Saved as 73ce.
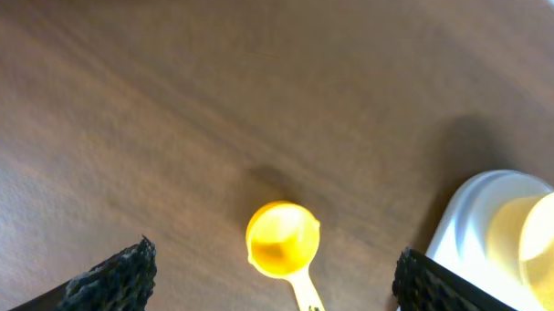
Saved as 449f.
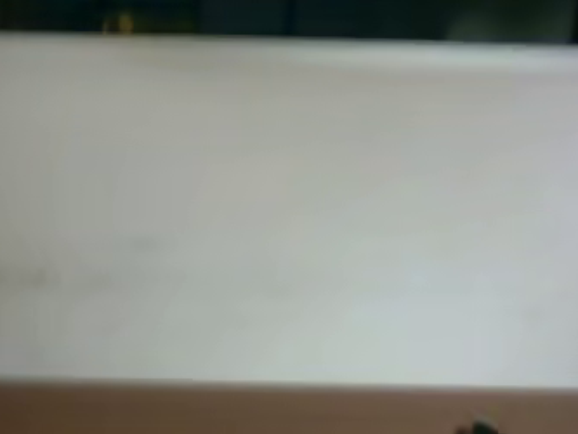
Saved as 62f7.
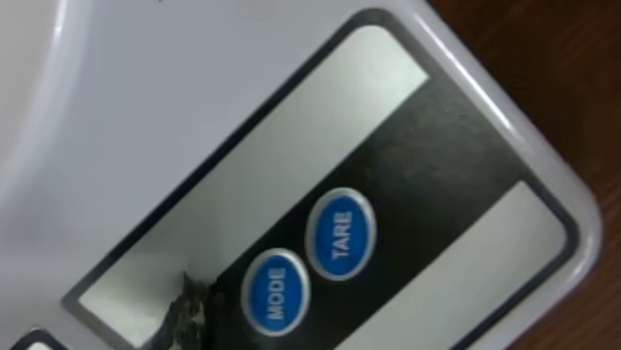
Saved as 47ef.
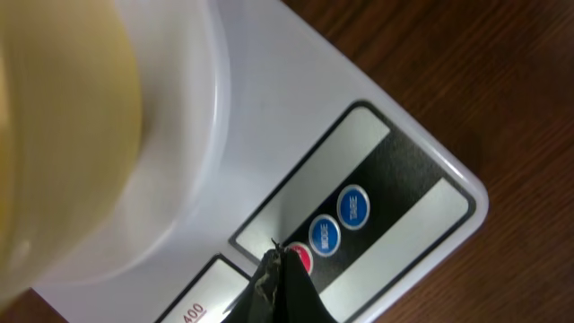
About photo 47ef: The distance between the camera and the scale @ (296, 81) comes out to 3.7 inches.
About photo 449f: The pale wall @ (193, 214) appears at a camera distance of 23.9 inches.
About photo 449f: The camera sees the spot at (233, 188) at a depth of 24.0 inches.
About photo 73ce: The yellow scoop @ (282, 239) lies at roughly 11.0 inches from the camera.
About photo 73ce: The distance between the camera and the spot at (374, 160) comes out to 12.6 inches.
